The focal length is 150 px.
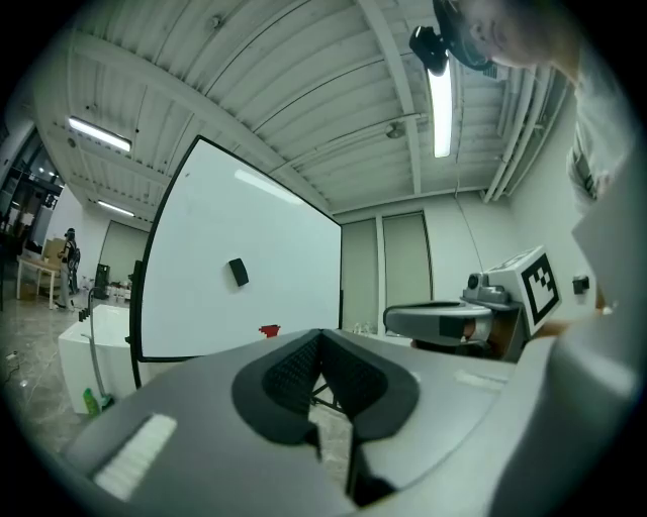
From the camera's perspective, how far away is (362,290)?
2.459 meters

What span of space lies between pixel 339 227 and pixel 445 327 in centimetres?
119.4

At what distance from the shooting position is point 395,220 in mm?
2482

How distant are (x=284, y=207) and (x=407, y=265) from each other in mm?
2138

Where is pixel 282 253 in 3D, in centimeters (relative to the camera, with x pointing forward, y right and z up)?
(75.5, -20.9, 1.9)

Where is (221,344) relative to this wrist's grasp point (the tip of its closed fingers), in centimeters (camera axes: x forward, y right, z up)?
(35.1, -38.8, -27.3)

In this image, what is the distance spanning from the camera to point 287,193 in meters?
0.822

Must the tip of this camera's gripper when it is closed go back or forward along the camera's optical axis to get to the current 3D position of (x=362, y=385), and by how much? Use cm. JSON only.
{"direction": "back", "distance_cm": 4.8}

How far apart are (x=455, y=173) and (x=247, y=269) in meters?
2.814

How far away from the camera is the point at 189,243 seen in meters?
0.423

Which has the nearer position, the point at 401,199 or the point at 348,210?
the point at 401,199

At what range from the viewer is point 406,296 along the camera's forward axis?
6.985 feet

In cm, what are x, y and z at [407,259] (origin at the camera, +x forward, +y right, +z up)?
(224.8, 133.4, -2.1)

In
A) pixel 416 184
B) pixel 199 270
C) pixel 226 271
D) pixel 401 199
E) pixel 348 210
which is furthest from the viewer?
pixel 348 210

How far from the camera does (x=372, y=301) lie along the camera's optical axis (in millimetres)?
2325

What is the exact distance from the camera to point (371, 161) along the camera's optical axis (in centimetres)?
180.2

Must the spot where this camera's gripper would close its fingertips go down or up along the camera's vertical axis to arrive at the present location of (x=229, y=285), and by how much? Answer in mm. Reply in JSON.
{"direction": "down", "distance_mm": 53}

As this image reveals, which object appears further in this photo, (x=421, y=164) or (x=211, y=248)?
(x=421, y=164)

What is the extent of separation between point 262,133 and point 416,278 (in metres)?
2.874

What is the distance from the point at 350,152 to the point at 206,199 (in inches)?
72.25

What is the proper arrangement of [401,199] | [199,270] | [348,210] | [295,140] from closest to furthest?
[199,270] → [295,140] → [401,199] → [348,210]

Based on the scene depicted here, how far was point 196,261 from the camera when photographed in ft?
1.440

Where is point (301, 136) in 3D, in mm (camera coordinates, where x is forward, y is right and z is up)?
(1511, -261, 1426)

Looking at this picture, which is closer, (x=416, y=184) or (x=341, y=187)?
(x=416, y=184)

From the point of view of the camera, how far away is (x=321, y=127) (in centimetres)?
138.7

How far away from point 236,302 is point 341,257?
858mm

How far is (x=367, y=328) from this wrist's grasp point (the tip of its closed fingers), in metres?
2.486
